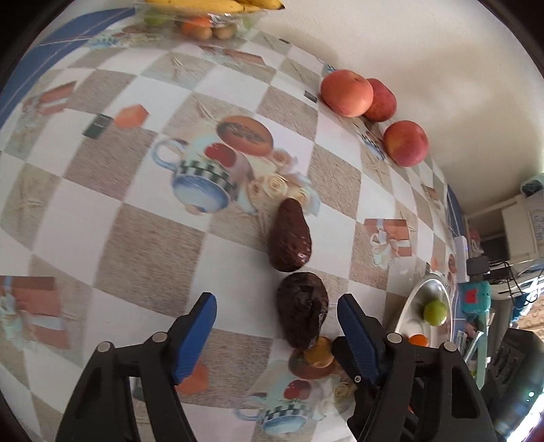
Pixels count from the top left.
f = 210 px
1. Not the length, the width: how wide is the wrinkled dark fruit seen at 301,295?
About 3.3 cm.
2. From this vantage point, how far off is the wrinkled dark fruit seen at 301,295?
12.3 cm, roughly.
